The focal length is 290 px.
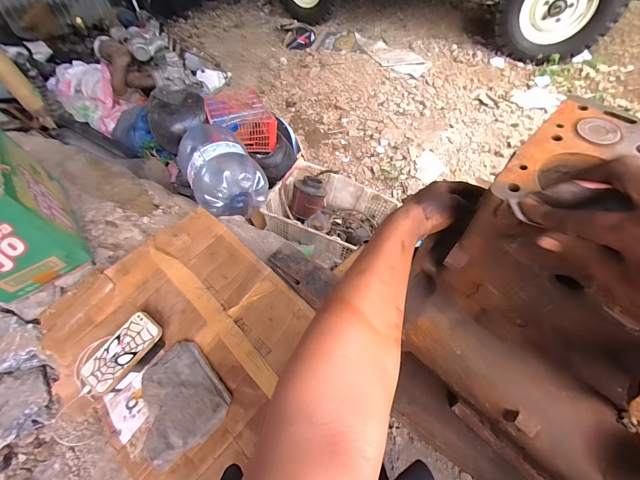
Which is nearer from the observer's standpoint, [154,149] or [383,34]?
[154,149]

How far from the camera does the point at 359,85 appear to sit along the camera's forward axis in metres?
2.136

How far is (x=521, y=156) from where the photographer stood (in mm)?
288

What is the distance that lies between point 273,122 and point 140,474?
115.5cm

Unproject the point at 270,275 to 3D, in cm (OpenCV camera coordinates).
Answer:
(-11.3, 8.1, 67.3)

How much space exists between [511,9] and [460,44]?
40.9 cm

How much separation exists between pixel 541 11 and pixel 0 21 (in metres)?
3.291

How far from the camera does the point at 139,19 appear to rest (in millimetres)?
1820

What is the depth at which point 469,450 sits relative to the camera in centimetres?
55.5

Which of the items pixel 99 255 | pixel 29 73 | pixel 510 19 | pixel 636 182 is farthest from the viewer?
pixel 510 19

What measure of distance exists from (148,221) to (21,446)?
590 mm

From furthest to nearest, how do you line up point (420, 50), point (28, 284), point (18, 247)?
point (420, 50) > point (28, 284) > point (18, 247)

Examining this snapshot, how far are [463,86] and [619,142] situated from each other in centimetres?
217.1

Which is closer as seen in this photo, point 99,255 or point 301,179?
point 99,255

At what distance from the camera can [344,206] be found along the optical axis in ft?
4.335

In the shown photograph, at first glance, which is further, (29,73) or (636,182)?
(29,73)

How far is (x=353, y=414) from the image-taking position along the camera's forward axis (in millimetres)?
194

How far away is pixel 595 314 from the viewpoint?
269 millimetres

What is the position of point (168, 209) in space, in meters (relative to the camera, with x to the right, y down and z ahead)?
(-0.520, -0.104, 1.000)

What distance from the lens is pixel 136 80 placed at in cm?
128.7

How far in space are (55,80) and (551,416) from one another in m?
2.039

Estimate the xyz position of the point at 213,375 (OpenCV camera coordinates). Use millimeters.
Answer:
(-221, 279, 604)

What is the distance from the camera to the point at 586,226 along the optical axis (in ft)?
0.673
